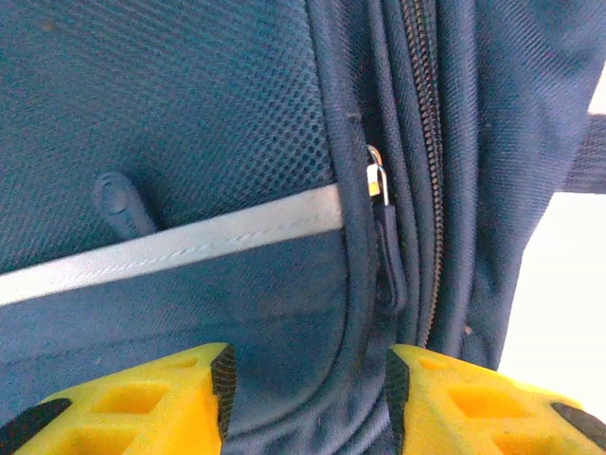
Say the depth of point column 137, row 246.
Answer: 0.084 metres.
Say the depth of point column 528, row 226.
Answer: 0.096 metres.
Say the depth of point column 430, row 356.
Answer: 0.080 metres.
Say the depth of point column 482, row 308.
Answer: 0.106 metres.
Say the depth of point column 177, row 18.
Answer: 0.070 metres.
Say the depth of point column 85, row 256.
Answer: 0.086 metres.
